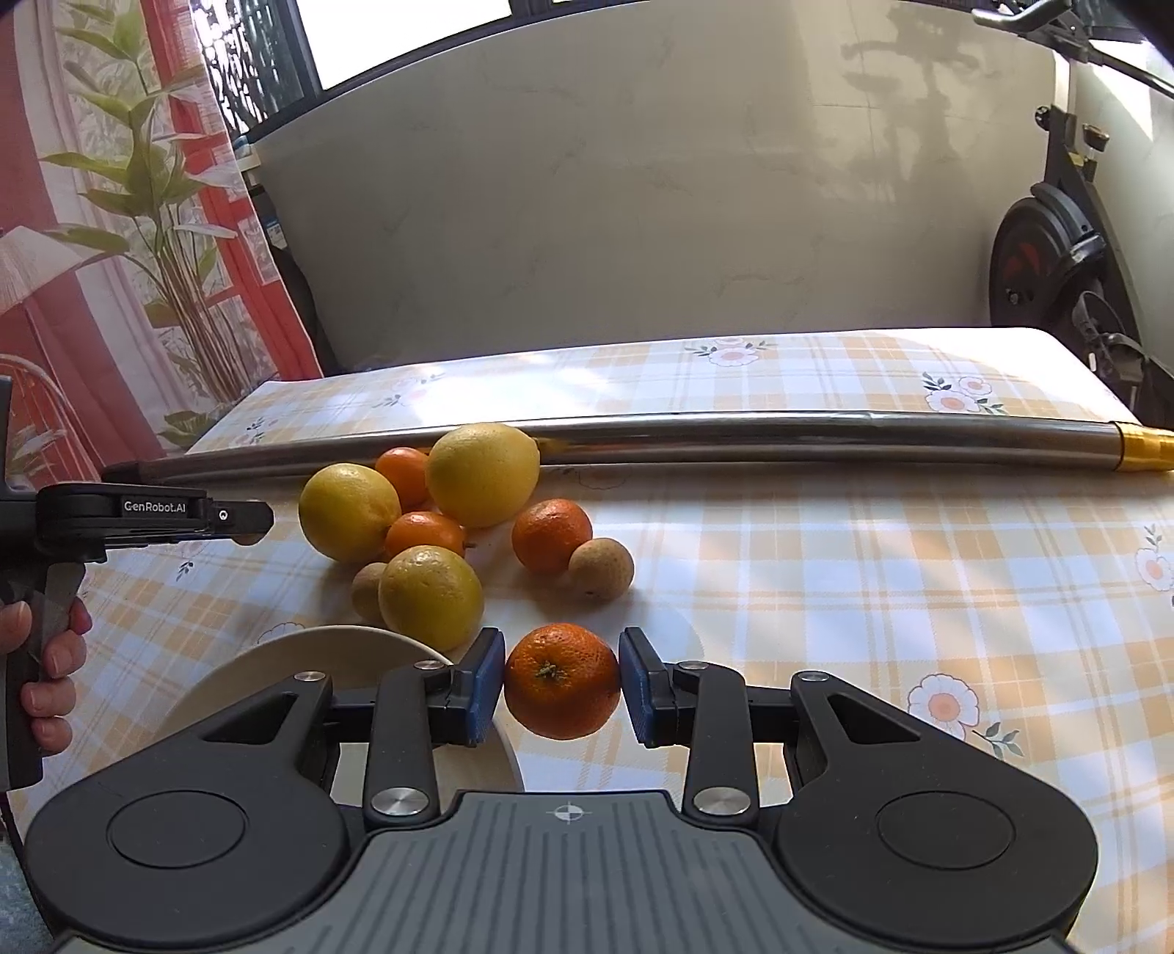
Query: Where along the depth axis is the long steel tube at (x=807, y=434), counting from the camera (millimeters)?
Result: 268
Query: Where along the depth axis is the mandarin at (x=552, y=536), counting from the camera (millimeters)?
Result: 249
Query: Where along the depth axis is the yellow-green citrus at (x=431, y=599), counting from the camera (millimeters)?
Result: 222
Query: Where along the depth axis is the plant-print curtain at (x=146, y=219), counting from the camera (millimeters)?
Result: 641
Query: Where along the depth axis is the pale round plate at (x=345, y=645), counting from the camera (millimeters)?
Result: 225
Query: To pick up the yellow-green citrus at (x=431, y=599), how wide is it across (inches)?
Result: 1.9
